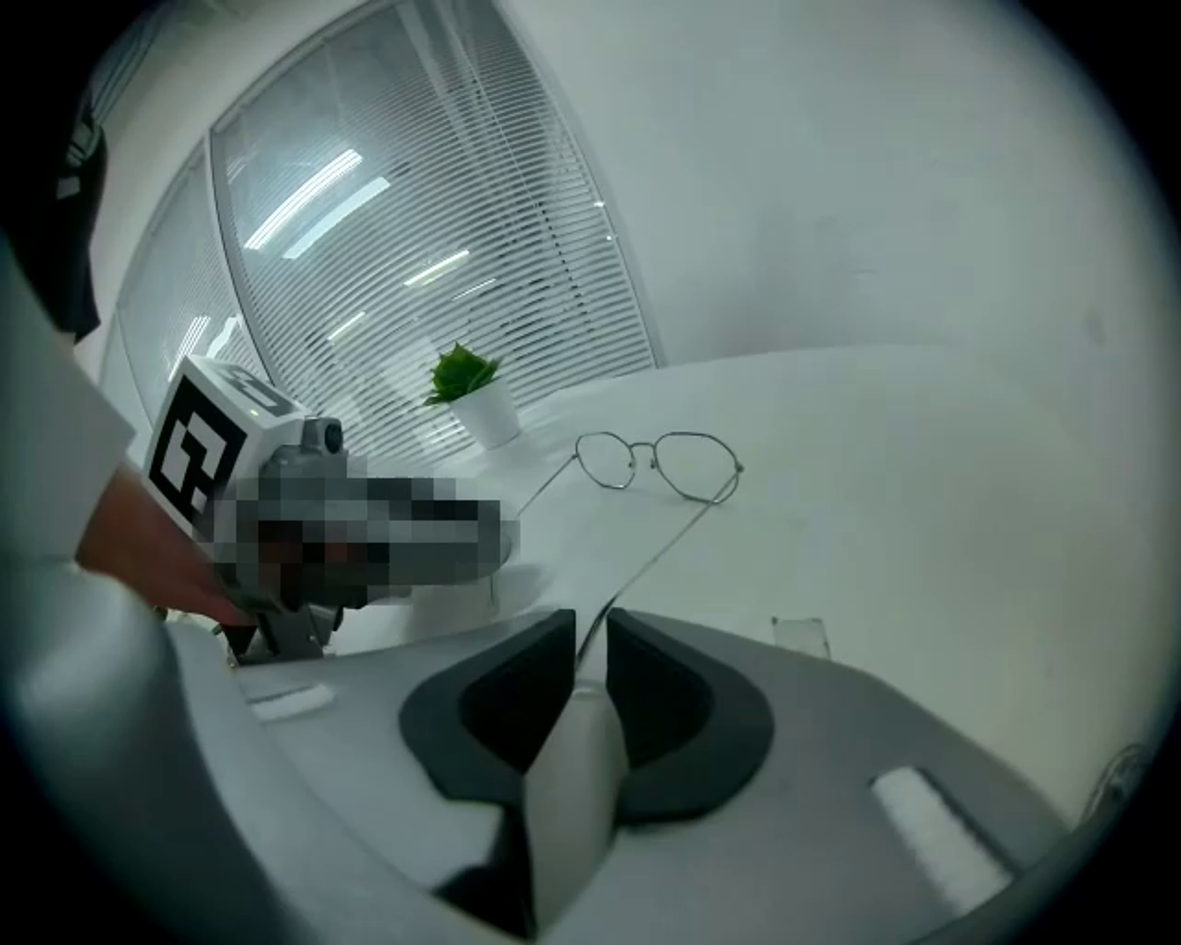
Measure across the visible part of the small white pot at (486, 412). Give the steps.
Real size ≈ 8.3 cm
Edges: (468, 428), (511, 404)
Size in the image = √((511 - 468)² + (428 - 404)²) = 49 px
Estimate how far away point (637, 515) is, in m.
0.190
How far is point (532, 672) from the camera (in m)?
0.072
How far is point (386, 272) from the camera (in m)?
0.536
